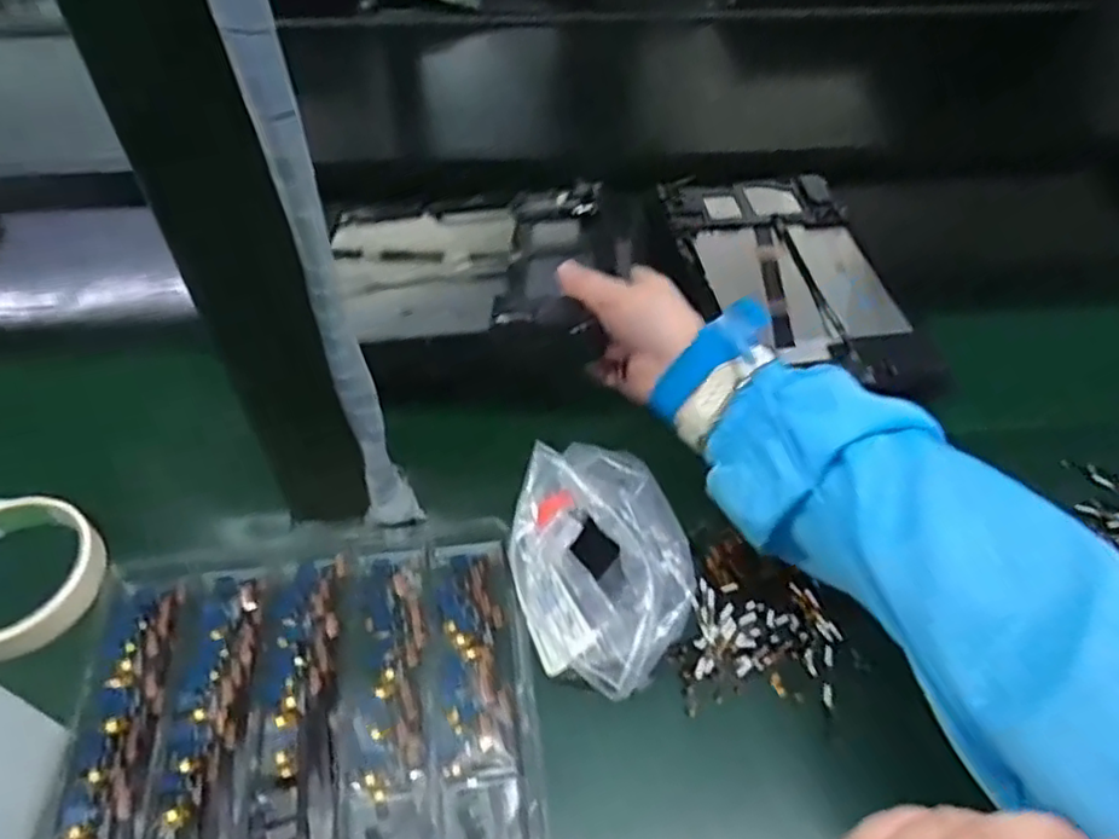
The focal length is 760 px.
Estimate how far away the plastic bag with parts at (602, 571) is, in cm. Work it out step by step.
Endpoints: (604, 447), (604, 696)
True size ≈ 12.9 cm
Size in the image = 696 - 447 = 249 px
Depth = focal length × true size / size in the image = 760 × 12.9 / 249 = 39.4 cm
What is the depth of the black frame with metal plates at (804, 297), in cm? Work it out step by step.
Endpoints: (661, 191), (942, 384)
True size ≈ 26.0 cm
Size in the image = √((942 - 661)² + (384 - 191)²) = 341 px
Depth = focal length × true size / size in the image = 760 × 26.0 / 341 = 57.9 cm
